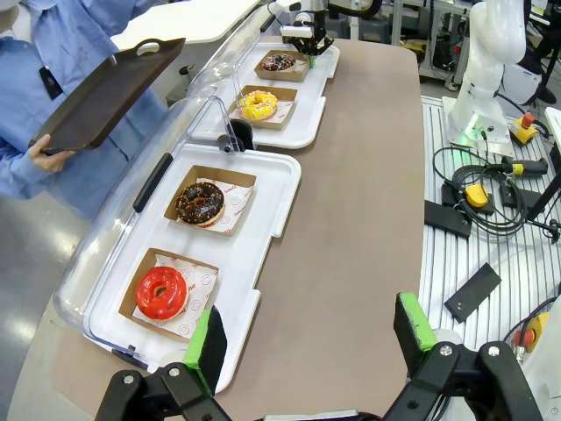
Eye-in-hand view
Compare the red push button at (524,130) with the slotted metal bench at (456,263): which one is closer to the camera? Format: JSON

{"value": "slotted metal bench"}

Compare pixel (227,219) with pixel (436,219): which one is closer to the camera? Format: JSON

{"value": "pixel (227,219)"}

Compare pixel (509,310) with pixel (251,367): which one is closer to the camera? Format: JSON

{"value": "pixel (251,367)"}

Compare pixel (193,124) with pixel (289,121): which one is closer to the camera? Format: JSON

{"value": "pixel (193,124)"}

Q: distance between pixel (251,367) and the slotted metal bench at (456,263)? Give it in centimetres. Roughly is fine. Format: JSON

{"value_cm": 50}

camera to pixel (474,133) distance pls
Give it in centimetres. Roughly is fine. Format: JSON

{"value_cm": 80}

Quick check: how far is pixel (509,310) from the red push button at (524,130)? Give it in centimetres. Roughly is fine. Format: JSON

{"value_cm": 59}

